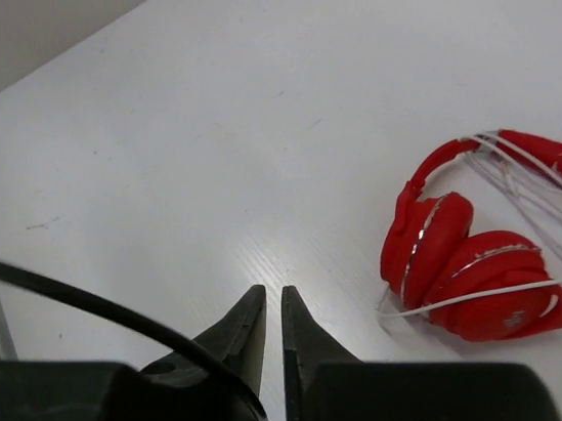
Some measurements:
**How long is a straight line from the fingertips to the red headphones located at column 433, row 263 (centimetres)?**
Distance is 15.9 centimetres.

